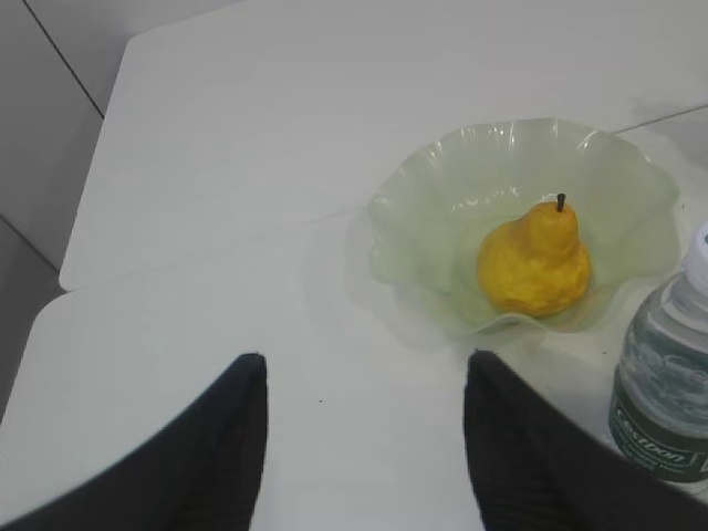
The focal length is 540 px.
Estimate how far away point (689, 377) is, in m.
0.22
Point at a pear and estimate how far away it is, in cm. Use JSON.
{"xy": [533, 260], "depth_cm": 34.9}
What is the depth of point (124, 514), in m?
0.06
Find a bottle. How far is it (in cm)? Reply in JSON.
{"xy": [669, 377], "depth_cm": 23.1}
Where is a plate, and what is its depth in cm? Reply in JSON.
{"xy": [420, 211], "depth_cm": 45.7}
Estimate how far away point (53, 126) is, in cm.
102.0
